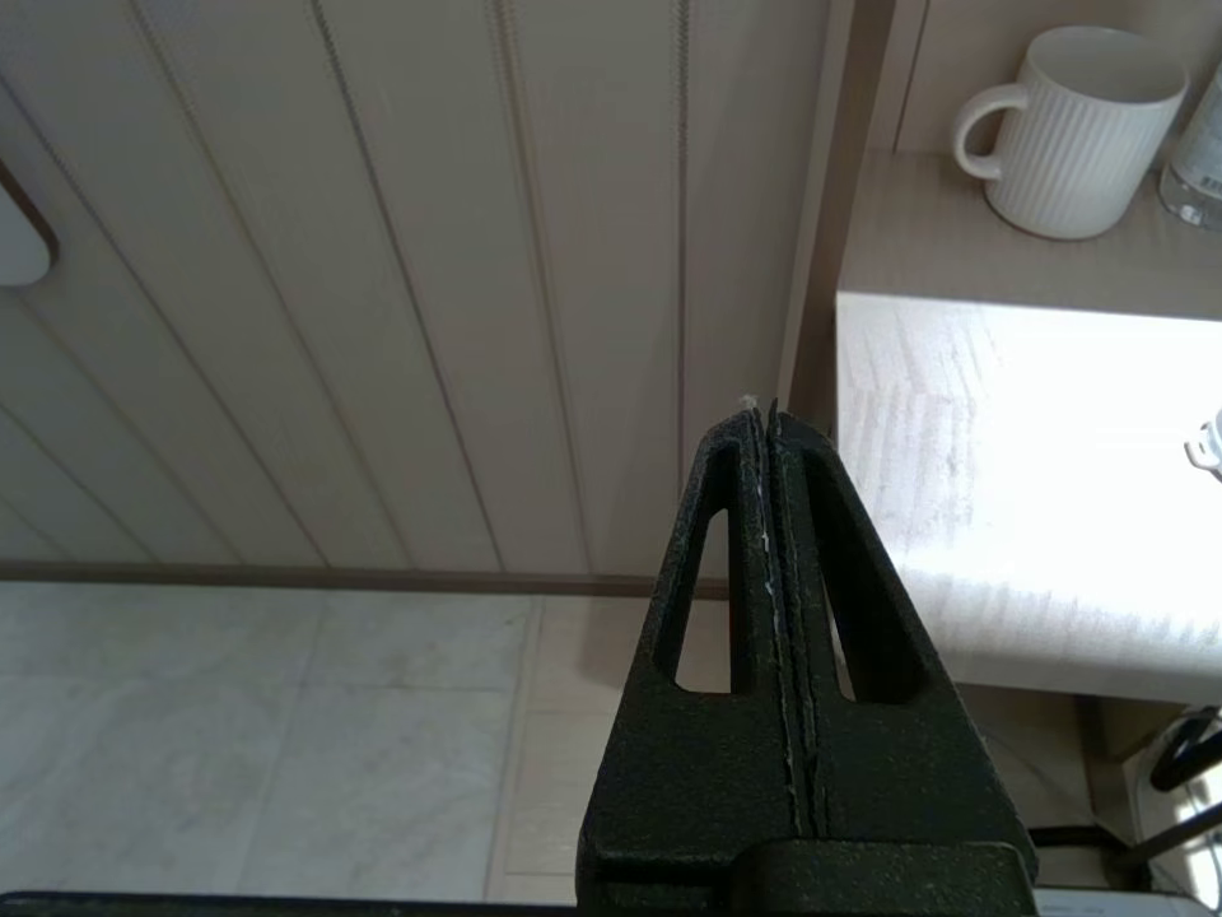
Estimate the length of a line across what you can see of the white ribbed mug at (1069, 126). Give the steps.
Physical span: about 11.2 cm
Edge pixels: (992, 88), (1148, 166)
Span in pixels = sqrt((1148 - 992)^2 + (166 - 88)^2) = 174 px
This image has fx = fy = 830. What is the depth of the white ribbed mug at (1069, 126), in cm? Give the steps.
Depth = focal length * physical span / span in pixels = 830 * 11.2 / 174 = 53.4 cm
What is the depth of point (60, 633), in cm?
122.0
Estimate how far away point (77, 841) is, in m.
1.04
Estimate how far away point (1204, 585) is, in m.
0.40
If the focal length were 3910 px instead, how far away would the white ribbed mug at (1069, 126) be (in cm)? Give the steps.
Depth = focal length * physical span / span in pixels = 3910 * 11.2 / 174 = 251.7 cm
